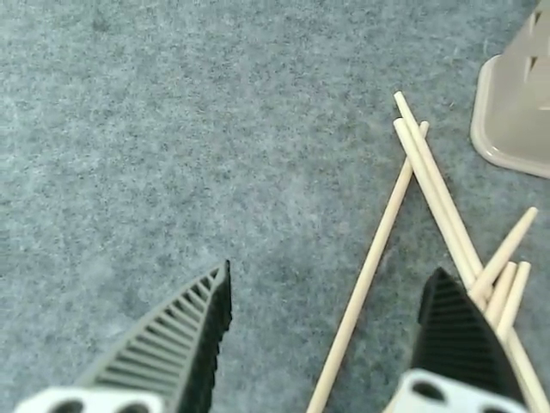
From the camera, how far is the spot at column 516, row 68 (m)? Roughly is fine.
0.18 m.
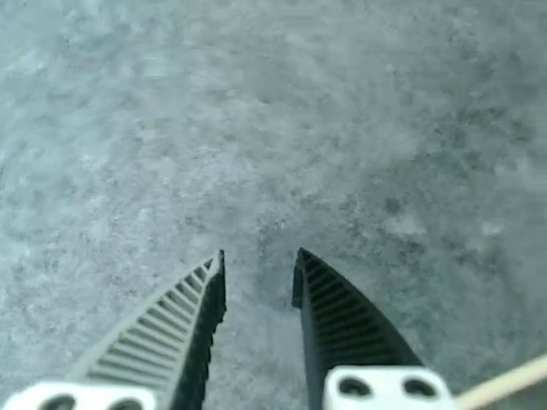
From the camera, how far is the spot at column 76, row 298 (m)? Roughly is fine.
0.15 m.
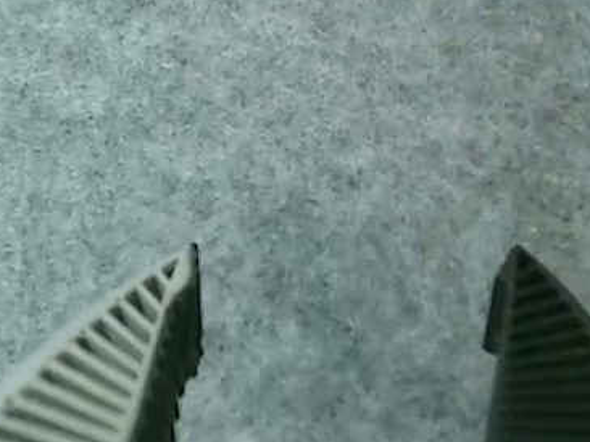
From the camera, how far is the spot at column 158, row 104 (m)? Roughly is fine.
0.19 m.
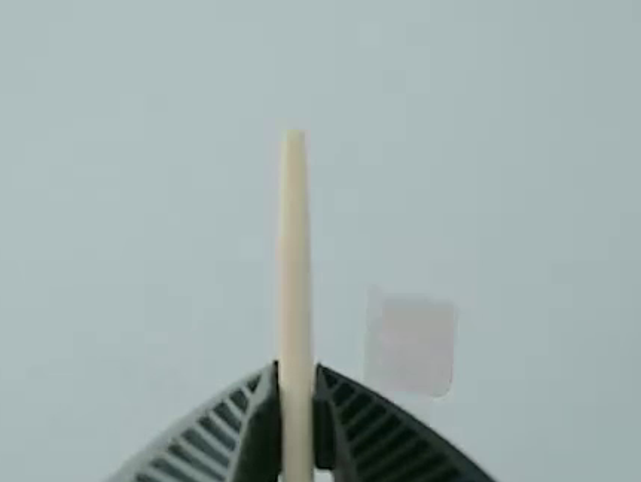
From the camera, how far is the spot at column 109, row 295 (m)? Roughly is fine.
0.39 m.
